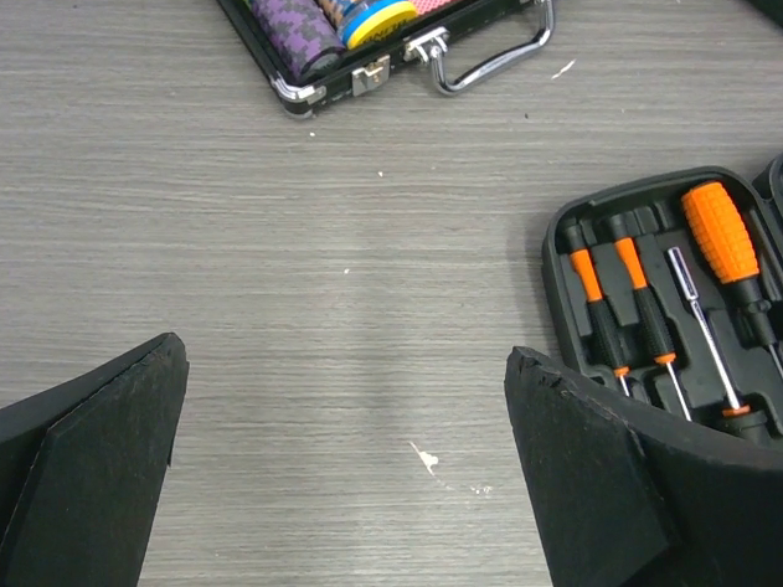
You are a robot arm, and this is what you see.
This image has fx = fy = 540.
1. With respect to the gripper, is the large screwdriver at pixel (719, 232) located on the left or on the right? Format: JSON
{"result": "right"}
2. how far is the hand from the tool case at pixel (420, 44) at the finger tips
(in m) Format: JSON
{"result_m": 0.272}
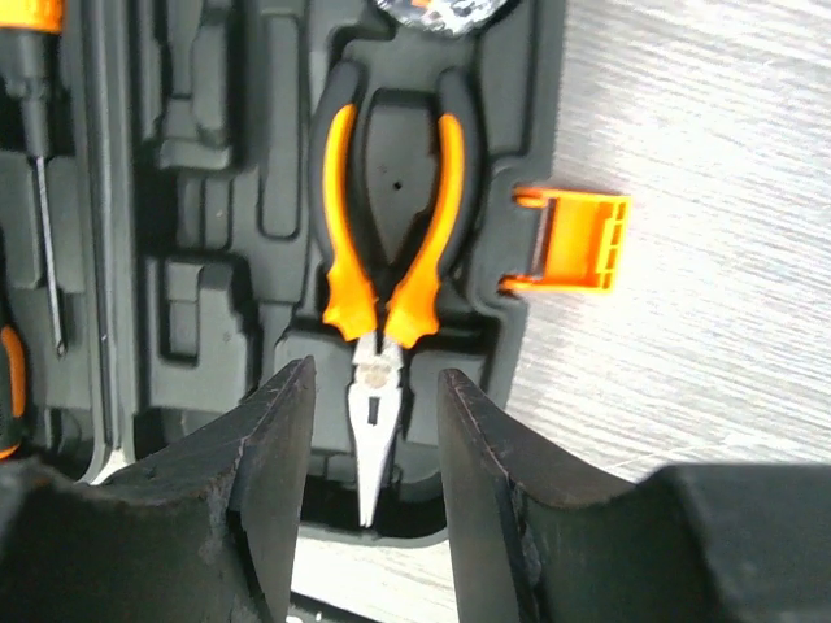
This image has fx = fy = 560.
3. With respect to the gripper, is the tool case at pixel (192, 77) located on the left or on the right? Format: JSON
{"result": "left"}
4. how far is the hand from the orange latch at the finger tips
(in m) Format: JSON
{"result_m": 0.108}
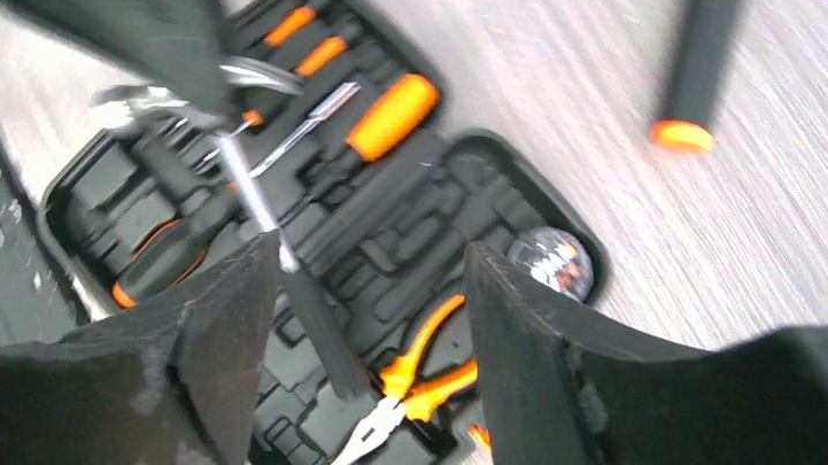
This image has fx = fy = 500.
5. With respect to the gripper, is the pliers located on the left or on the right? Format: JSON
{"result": "right"}
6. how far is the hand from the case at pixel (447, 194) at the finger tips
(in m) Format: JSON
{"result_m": 0.185}
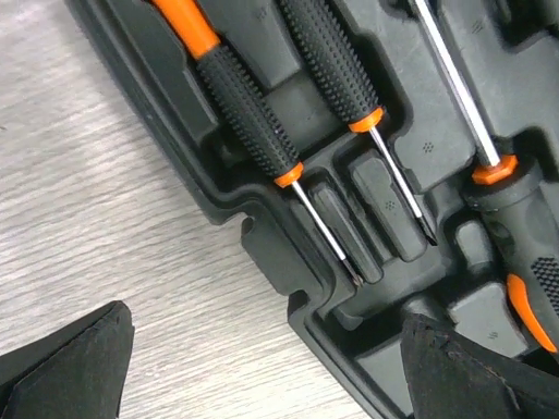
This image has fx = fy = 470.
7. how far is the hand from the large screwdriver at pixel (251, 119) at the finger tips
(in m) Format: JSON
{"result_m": 0.062}
